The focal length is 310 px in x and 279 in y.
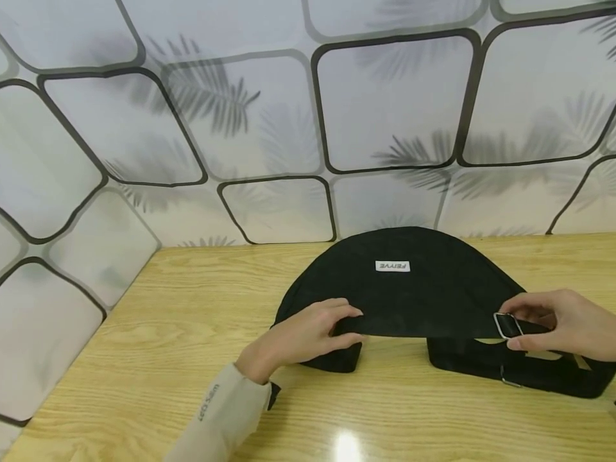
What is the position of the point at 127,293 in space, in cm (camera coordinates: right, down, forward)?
(-34.1, 13.0, 59.6)

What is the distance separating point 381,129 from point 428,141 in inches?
2.77

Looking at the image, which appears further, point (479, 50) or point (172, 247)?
point (172, 247)

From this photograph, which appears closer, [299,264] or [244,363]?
[244,363]

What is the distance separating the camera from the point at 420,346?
16.70 inches

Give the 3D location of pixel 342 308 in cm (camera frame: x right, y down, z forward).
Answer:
(4.3, 10.7, 38.2)

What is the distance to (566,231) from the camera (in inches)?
21.70

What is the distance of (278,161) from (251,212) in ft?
0.451

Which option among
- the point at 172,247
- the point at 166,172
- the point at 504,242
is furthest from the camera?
the point at 172,247

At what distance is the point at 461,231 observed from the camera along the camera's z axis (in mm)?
582

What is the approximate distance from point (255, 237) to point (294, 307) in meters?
0.207

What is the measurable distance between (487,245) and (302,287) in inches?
13.96

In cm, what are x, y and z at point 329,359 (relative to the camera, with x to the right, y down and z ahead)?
(3.0, 19.7, 42.5)

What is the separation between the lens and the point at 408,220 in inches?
22.67

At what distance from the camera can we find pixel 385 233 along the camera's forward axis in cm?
61.6

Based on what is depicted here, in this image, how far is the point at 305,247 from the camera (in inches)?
24.88

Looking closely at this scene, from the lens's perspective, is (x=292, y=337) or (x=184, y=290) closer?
(x=292, y=337)

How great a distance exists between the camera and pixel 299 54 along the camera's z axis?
1.207 feet

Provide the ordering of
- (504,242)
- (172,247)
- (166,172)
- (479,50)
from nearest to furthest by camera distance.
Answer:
(479,50) < (166,172) < (504,242) < (172,247)

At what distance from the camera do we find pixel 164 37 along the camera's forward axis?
0.367 meters

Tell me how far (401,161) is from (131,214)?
1.700ft

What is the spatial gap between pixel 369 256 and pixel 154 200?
1.358 feet

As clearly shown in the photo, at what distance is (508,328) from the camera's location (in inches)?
13.68
